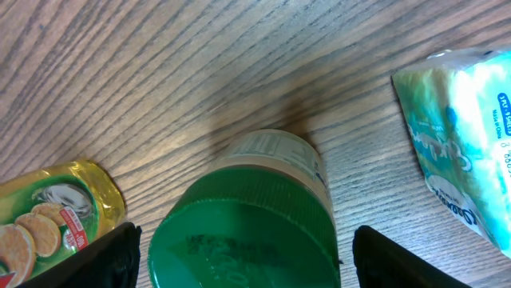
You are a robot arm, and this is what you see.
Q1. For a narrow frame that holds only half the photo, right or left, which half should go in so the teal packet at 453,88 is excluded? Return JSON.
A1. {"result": "left"}

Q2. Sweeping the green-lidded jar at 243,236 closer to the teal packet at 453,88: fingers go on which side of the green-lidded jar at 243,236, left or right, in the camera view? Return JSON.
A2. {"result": "left"}

